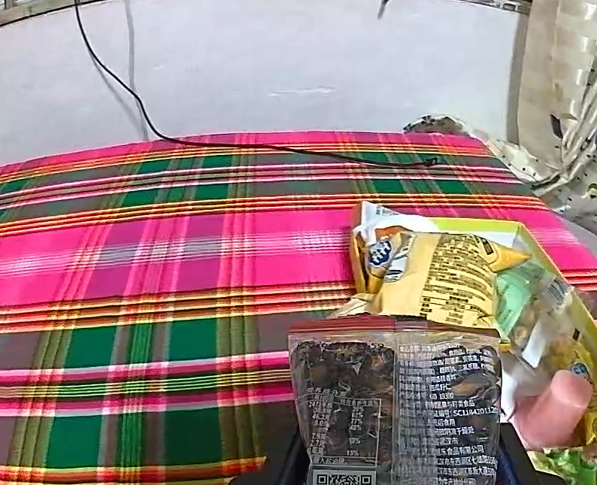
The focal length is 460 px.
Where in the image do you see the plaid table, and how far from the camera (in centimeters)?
(95, 341), 29.7 centimeters

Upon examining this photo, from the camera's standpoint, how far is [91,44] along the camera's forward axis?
66.1 centimetres

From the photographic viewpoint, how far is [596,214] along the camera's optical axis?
32.18 inches

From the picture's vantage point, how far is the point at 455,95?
76.9 cm

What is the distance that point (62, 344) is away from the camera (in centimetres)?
29.5

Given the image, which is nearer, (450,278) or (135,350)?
(450,278)

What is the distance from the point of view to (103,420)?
24.4cm

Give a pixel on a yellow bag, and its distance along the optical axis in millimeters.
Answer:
(441, 273), 223 millimeters

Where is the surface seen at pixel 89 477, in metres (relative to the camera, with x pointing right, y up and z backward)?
(-0.122, -0.119, -0.212)

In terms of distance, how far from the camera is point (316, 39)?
0.70 metres

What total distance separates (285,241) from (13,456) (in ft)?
0.89

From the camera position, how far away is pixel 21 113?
0.69m

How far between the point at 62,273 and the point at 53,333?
73 millimetres

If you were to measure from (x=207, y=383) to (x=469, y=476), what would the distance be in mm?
207

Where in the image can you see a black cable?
[246, 145]

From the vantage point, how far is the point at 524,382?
23.4 centimetres

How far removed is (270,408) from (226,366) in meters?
0.04

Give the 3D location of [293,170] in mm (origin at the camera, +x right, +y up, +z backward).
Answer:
(-7, 81, -515)

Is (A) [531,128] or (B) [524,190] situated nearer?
(B) [524,190]

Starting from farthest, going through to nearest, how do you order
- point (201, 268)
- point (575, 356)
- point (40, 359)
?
1. point (201, 268)
2. point (40, 359)
3. point (575, 356)
